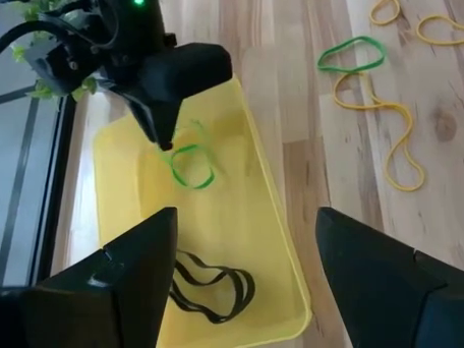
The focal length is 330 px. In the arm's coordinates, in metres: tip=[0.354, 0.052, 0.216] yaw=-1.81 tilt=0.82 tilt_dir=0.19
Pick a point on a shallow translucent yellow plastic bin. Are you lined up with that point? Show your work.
Shallow translucent yellow plastic bin: pixel (234, 231)
Spot straight below the gripper: (336, 271)
Error right in the picture ≈ -0.100 m
Error up in the picture ≈ 0.044 m
Picture right, in the arm's axes = (cos(yaw), sin(yaw)) = (cos(-1.81), sin(-1.81)) = (-0.237, -0.972)
Picture up, in the arm's axes = (-sin(yaw), cos(yaw)) = (0.972, -0.237)
Move = error right × picture right + error up × picture up = -0.100 × (-0.237, -0.972) + 0.044 × (0.972, -0.237) = (0.066, 0.087) m
Target = tip + move = (0.354, 0.052) + (0.066, 0.087) = (0.420, 0.139) m
Length of the move = √(0.066² + 0.087²) = 0.109 m
Lined up (within 0.02 m)? 0.109 ≥ 0.02, so no
